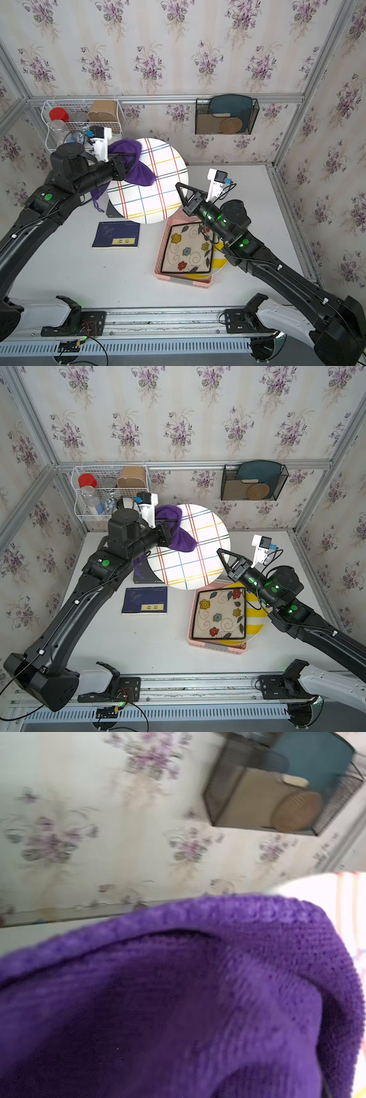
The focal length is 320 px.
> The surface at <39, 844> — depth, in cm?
56.7 centimeters
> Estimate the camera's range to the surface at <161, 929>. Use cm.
7.2 centimeters
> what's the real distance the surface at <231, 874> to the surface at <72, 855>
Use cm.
33.5 centimeters
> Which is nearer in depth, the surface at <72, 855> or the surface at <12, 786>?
The surface at <12, 786>
